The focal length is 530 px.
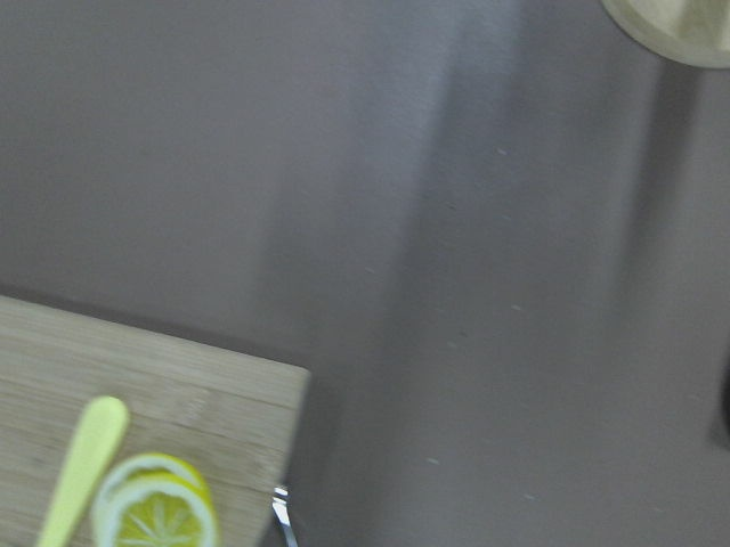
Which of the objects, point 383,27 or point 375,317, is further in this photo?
point 383,27

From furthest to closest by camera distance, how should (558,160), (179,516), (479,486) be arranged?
(558,160), (479,486), (179,516)

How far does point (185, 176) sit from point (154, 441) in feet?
0.497

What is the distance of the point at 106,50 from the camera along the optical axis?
324mm

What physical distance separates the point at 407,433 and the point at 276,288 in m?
0.111

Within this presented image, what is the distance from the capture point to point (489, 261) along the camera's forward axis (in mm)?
305

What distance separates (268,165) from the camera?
314mm

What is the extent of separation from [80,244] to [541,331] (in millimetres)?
273

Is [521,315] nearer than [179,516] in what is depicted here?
No

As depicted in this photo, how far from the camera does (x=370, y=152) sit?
314mm

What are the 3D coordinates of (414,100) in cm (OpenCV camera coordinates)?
(2.9, -10.3, 31.7)

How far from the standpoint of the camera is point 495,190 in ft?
1.018

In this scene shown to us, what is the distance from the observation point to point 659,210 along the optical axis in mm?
307

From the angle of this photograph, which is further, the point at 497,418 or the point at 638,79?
the point at 638,79

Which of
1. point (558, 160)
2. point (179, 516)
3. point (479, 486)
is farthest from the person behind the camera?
point (558, 160)

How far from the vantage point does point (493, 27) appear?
1.057 ft

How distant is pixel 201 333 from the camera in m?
0.303

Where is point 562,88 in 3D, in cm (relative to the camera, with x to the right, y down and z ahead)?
(11.8, -11.0, 31.7)

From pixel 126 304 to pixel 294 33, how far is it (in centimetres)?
19.2

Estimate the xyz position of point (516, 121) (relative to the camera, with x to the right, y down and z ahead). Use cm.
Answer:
(8.9, -9.0, 31.5)

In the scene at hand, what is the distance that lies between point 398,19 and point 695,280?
0.234 metres

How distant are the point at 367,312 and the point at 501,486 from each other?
12.1cm

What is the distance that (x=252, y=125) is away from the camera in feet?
1.040
